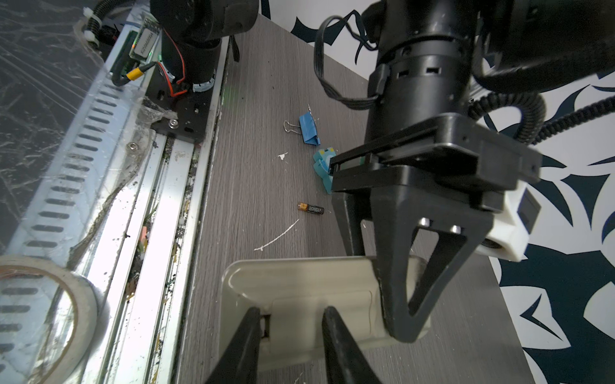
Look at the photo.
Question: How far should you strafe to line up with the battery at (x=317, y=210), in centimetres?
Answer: 3.9 centimetres to the right

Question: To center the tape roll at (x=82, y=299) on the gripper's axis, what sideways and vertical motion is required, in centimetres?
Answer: 14.9 centimetres to the left; 4.4 centimetres down

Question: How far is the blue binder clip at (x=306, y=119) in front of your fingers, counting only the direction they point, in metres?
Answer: about 0.331 metres

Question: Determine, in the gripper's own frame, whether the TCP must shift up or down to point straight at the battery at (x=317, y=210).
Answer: down

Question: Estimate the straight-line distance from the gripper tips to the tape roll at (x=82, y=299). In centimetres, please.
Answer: about 16.2 centimetres

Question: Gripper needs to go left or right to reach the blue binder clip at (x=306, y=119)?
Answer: right

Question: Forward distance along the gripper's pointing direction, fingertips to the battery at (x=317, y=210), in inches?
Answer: about 8.6 inches

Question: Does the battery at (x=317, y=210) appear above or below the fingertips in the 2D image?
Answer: above

